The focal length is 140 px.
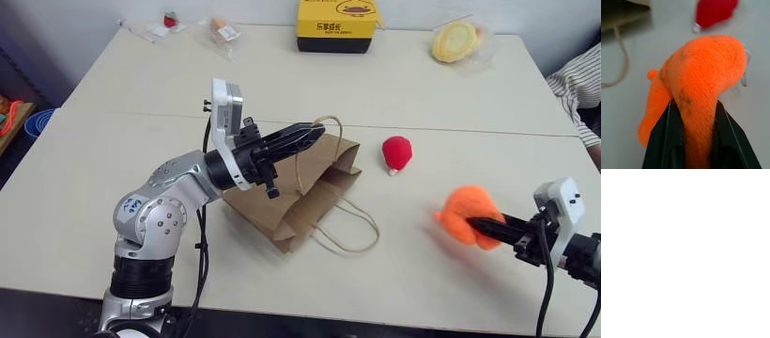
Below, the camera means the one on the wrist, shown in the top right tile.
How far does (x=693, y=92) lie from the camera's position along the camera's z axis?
0.068 metres

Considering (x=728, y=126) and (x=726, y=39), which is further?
(x=726, y=39)

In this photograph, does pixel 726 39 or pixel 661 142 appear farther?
pixel 726 39

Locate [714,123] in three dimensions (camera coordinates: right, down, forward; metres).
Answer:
(0.013, 0.018, 0.065)

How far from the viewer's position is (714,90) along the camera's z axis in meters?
0.071

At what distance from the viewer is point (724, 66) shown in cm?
7.8

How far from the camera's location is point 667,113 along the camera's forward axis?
0.236ft

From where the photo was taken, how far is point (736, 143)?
0.058 meters

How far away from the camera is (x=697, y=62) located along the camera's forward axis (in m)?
0.074

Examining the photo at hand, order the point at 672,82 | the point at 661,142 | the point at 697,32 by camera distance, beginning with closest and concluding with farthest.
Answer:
the point at 661,142
the point at 672,82
the point at 697,32

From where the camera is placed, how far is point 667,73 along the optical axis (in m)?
0.100

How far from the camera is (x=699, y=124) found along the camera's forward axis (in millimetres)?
64

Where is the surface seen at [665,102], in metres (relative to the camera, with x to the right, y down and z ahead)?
(-0.015, 0.013, 0.105)

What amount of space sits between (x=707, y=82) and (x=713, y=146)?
0.030m

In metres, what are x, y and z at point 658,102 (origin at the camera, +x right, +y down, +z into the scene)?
(-0.021, 0.014, 0.110)

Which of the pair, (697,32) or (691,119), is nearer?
(691,119)

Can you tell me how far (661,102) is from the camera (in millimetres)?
109

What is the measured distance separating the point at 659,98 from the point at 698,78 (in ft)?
0.164

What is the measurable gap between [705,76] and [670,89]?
32 millimetres

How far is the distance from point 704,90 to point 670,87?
3.3cm

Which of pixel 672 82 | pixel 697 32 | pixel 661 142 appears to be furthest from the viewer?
pixel 697 32

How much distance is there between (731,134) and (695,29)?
0.659 ft
